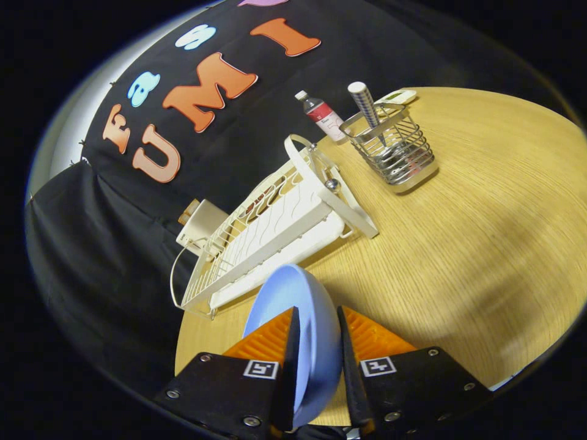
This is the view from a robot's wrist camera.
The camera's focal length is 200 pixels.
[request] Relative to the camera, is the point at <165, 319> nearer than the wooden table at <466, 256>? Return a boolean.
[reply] false
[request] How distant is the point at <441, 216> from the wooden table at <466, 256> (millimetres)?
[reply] about 58 millimetres
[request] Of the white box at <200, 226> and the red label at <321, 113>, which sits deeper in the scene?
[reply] the white box
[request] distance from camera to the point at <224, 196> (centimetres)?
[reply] about 91.8 centimetres
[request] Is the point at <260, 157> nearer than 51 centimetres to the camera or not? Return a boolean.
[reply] false
